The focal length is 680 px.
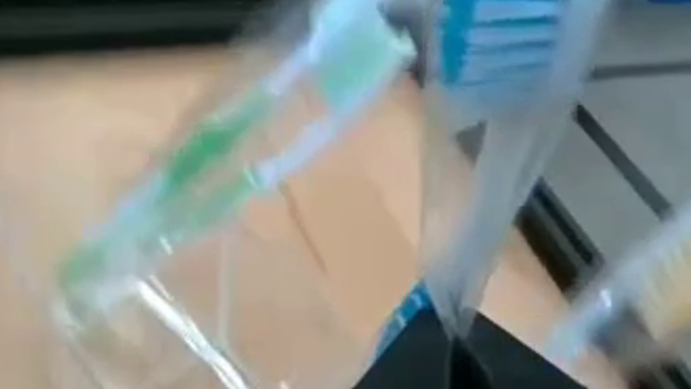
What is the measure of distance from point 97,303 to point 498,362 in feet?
0.808

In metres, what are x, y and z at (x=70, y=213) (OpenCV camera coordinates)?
(-0.131, 0.009, 0.330)

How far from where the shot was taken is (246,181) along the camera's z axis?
22.1 centimetres

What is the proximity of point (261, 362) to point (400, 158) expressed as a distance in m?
0.160

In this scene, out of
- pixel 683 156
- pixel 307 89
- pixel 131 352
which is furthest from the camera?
pixel 683 156

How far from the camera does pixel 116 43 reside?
428mm

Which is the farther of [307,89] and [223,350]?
[223,350]

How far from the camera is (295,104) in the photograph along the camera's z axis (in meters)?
0.205

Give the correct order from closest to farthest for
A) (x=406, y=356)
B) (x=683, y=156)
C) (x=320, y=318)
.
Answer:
1. (x=406, y=356)
2. (x=320, y=318)
3. (x=683, y=156)

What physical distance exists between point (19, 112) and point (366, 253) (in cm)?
20.5

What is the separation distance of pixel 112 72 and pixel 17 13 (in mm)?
66

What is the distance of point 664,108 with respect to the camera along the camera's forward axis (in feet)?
6.987

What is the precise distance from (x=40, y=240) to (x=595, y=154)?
1.783 meters

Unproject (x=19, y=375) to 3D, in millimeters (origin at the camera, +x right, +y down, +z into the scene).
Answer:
(-126, 70, 265)

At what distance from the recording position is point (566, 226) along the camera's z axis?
1.142ft

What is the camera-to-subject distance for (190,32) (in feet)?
1.441

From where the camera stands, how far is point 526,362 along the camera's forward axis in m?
0.081

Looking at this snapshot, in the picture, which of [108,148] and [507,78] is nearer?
[507,78]

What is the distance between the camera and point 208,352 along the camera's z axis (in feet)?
0.932

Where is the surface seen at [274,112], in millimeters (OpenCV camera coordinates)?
(-21, -25, 209)

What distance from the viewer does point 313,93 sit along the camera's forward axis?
0.200 m

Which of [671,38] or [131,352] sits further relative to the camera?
[671,38]
